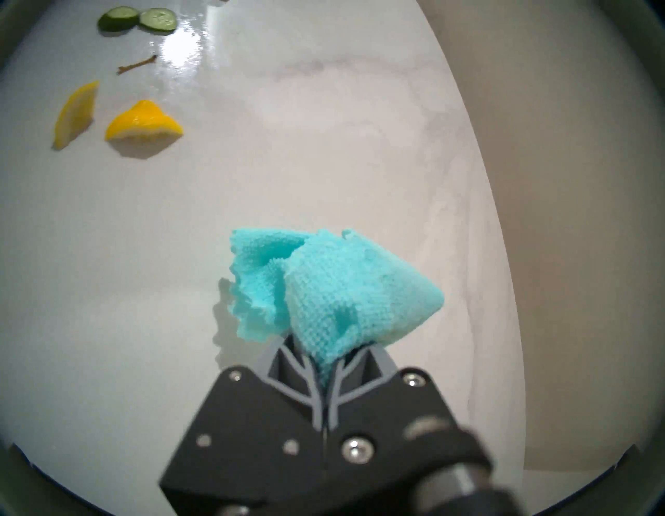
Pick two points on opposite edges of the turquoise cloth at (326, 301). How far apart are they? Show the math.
Real size ≈ 8.3 cm
Opposite edges: (230, 244), (395, 342)
Size in the image = √((395 - 230)² + (342 - 244)²) = 192 px
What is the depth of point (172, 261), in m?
0.128
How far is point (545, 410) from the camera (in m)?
0.626
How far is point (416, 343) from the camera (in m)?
0.261
